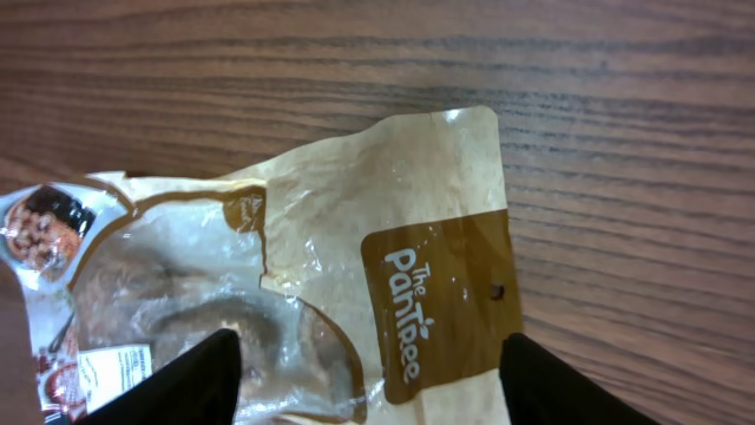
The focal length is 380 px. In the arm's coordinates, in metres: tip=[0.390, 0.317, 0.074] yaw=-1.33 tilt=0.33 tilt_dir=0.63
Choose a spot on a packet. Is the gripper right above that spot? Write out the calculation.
Packet: at (332, 252)
Going straight down, the gripper lands at: (397, 267)
Offset right in the picture ≈ -0.026 m
Offset up in the picture ≈ 0.010 m
Picture right, in the arm's axes = (cos(yaw), sin(yaw)) = (cos(-1.33), sin(-1.33)) = (0.238, -0.971)
Picture up, in the arm's axes = (-sin(yaw), cos(yaw)) = (0.971, 0.238)
Move = offset right × picture right + offset up × picture up = -0.026 × (0.238, -0.971) + 0.010 × (0.971, 0.238) = (0.004, 0.028) m
Goal = tip + move = (0.390, 0.317) + (0.004, 0.028) = (0.394, 0.345) m
Length of the move = √(0.004² + 0.028²) = 0.028 m
Lined up (within 0.02 m)? 0.028 ≥ 0.02, so no
